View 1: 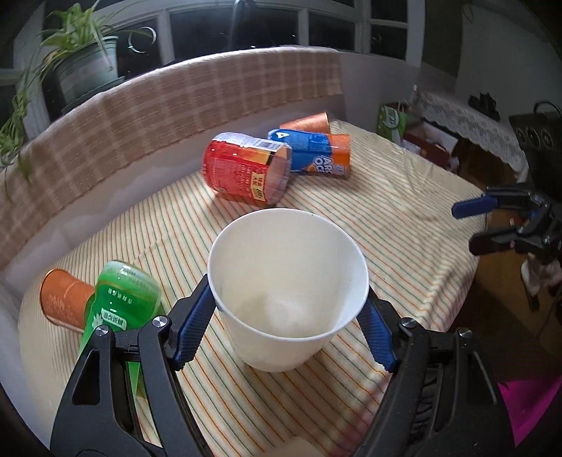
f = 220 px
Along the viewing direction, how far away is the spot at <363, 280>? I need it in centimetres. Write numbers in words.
Nine centimetres
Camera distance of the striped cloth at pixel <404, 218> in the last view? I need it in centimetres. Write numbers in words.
Twenty-five centimetres
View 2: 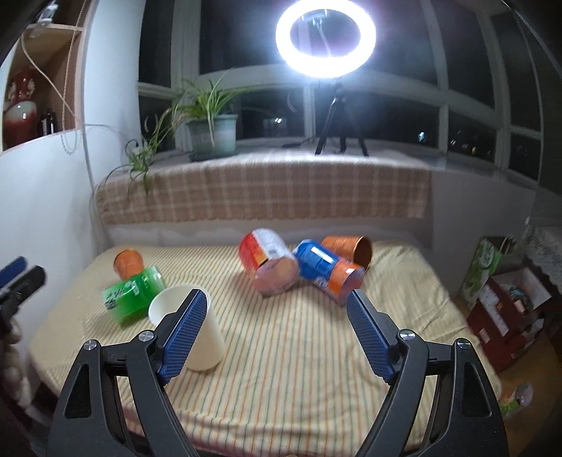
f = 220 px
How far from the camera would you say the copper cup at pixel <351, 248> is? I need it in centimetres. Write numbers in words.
Thirty-four centimetres
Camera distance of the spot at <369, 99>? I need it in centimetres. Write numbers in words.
Ninety-six centimetres
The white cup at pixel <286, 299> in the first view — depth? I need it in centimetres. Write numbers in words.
Fourteen centimetres
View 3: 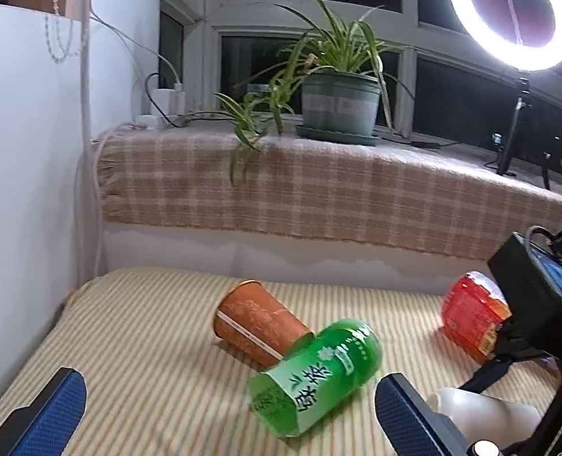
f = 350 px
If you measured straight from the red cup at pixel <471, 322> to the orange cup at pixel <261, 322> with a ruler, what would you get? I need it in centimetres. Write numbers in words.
Twenty-five centimetres
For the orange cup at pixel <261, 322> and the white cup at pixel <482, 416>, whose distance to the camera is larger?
The orange cup
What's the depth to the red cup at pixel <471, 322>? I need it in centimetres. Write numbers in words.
Thirty-six centimetres
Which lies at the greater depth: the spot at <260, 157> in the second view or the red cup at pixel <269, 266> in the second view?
The spot at <260, 157> in the second view
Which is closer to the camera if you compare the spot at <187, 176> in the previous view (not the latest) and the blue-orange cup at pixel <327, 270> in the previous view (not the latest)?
The blue-orange cup at pixel <327, 270> in the previous view (not the latest)
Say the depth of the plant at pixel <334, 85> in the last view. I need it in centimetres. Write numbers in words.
Fifty-two centimetres
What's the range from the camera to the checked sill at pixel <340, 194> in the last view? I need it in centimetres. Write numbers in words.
Forty-eight centimetres
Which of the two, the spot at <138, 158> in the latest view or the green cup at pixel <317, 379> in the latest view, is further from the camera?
The spot at <138, 158> in the latest view
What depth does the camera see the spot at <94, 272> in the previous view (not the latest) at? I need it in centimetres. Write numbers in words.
Forty-one centimetres
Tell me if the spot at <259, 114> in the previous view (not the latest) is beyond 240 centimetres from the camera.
No
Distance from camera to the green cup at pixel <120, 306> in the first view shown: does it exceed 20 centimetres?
No
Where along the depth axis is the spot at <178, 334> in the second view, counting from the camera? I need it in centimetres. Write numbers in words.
Eight centimetres
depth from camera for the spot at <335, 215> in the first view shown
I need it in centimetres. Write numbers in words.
Twenty-six centimetres
